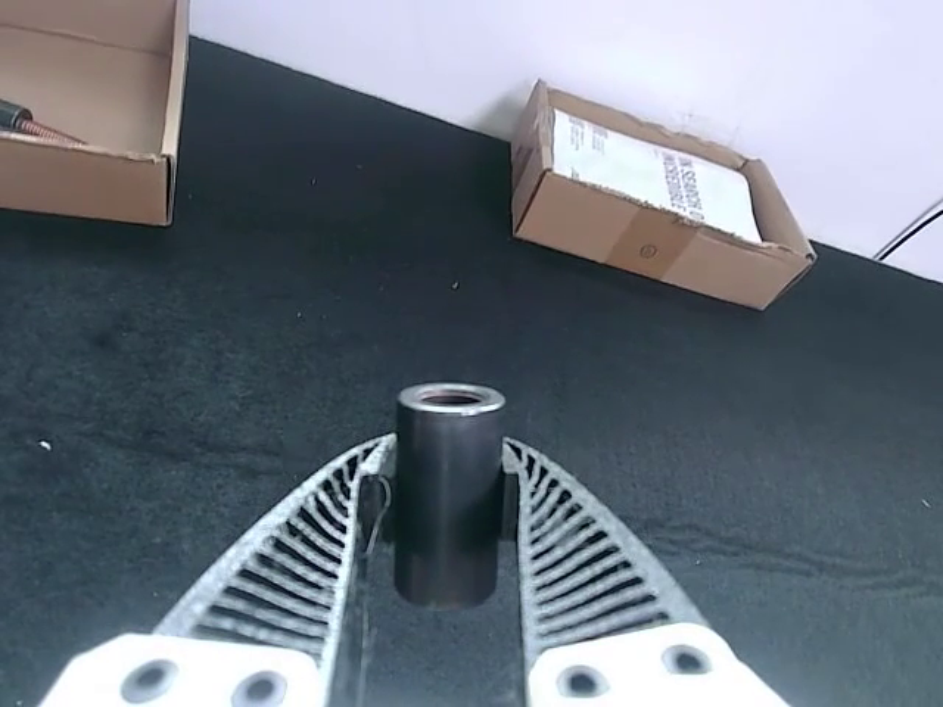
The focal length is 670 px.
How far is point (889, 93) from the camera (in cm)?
47.8
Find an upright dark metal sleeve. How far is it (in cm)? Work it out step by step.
Pixel: (450, 508)
Edges: (447, 383), (447, 607)
Size in pixels = 607 − 383 = 224 px
Actual size ≈ 4.1 cm
Distance from the camera = focal length × actual size ÷ size in pixels = 670 × 4.1 ÷ 224 = 12.3 cm
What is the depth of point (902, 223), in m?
0.562
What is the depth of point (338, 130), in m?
0.445
